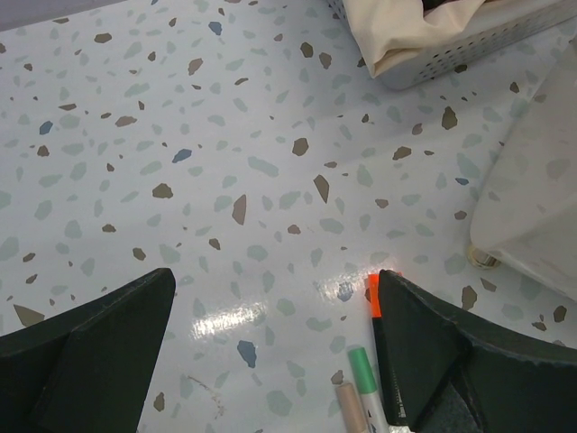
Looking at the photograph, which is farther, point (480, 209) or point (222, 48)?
point (222, 48)

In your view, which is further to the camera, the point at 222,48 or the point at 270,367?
the point at 222,48

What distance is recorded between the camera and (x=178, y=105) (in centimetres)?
34.4

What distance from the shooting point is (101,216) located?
1.017ft

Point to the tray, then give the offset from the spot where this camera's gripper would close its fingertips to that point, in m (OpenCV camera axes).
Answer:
(451,50), offset (0.133, -0.158, 0.129)

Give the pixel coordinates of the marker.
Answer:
(372, 299)

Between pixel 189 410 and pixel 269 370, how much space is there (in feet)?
0.212

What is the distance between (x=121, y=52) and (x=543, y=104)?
0.422m

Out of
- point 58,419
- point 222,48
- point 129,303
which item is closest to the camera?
point 58,419

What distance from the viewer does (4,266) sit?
0.983 ft

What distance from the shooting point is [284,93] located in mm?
342

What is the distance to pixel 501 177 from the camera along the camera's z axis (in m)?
0.298

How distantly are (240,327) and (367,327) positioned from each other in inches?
3.88

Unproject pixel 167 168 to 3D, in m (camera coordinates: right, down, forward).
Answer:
(-0.117, -0.047, 0.322)

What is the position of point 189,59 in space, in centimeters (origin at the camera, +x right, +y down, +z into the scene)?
(-10.8, -16.5, 36.1)

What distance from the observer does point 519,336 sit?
82 mm

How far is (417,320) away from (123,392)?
8.9 centimetres

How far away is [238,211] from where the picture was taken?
12.02 inches

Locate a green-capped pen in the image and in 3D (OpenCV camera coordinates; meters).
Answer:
(364,367), at (0.051, 0.107, 0.254)

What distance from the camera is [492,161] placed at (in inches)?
12.17
